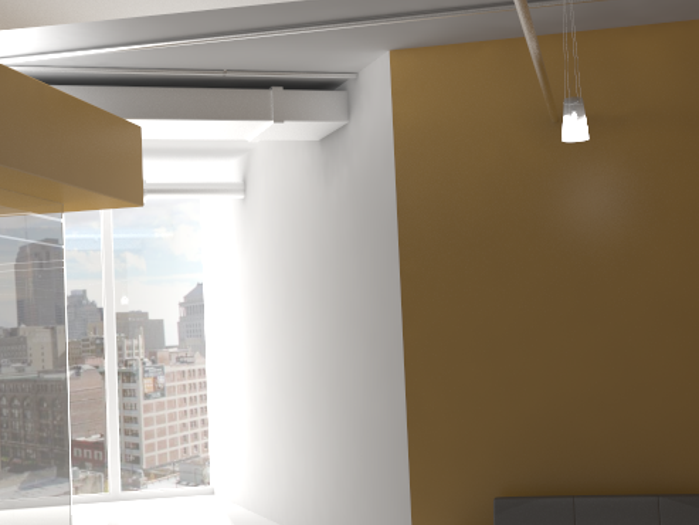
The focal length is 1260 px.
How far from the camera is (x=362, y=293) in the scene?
37.9ft

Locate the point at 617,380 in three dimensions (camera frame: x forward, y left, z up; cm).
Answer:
(1019, -215, -95)

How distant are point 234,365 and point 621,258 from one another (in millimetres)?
7506

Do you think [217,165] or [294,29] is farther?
[217,165]

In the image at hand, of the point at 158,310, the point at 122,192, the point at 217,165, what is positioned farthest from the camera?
the point at 158,310

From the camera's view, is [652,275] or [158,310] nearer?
[652,275]

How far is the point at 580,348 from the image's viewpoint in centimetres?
1026

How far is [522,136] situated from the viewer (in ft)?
34.3

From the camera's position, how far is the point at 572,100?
8.26 metres

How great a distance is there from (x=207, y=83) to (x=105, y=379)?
7.26 meters

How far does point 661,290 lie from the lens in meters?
10.2

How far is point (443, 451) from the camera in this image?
411 inches

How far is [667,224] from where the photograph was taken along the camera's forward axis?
10176 millimetres

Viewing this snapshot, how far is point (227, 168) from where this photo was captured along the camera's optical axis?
16779mm

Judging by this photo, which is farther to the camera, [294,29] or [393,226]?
[393,226]

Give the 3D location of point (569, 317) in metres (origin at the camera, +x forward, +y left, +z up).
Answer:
(10.29, -1.78, -0.44)

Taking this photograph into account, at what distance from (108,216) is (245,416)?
12.6 feet

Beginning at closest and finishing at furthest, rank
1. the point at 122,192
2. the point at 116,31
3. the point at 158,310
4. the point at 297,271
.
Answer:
the point at 116,31
the point at 122,192
the point at 297,271
the point at 158,310

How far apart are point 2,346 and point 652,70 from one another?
557 centimetres

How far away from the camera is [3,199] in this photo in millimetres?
9345

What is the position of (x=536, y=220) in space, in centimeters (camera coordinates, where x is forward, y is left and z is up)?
(1040, -153, 34)

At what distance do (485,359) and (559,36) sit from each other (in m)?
2.73

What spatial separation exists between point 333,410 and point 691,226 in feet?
13.4
